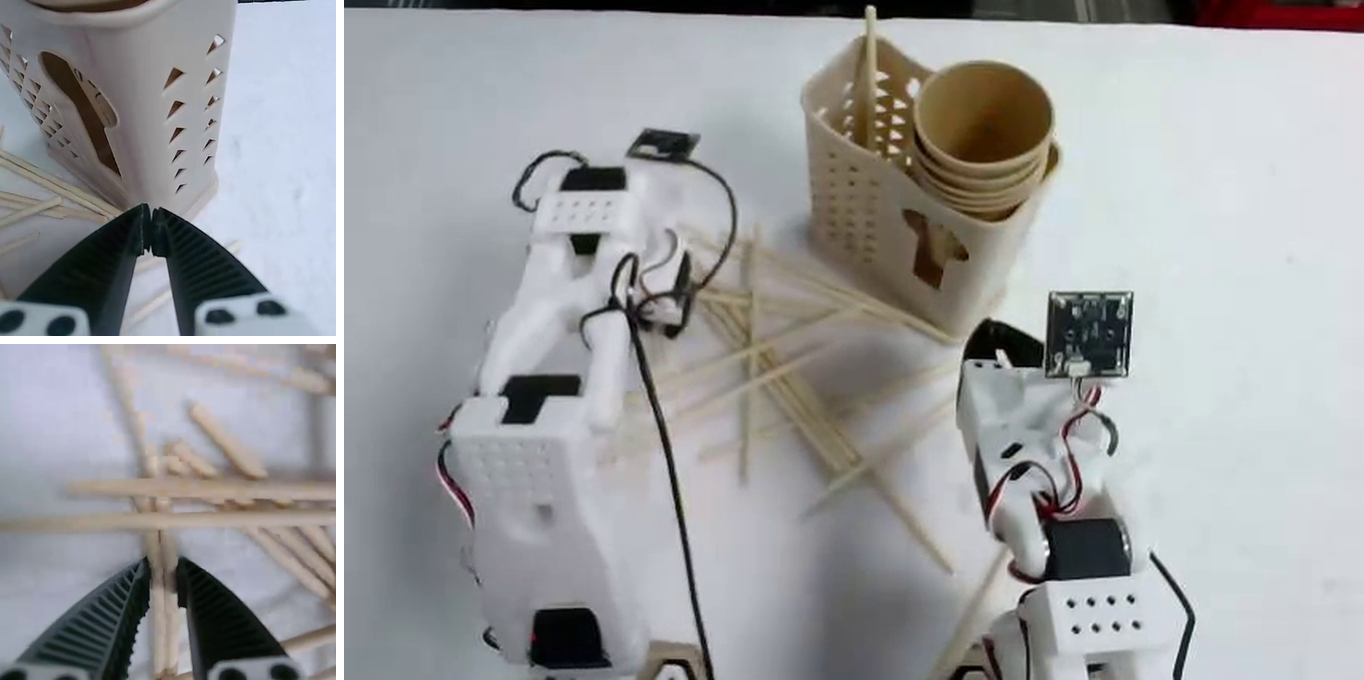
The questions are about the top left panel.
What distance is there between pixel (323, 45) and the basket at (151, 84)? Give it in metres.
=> About 0.298 metres apart.
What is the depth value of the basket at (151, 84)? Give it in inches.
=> It's roughly 4.4 inches from the lens.
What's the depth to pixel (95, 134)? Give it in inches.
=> I'd estimate 6.8 inches.
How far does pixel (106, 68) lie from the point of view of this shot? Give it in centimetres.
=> The depth is 10.6 centimetres.
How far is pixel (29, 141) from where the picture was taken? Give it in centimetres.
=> I'd say 28.6 centimetres.
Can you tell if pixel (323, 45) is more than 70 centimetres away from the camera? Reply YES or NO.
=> NO
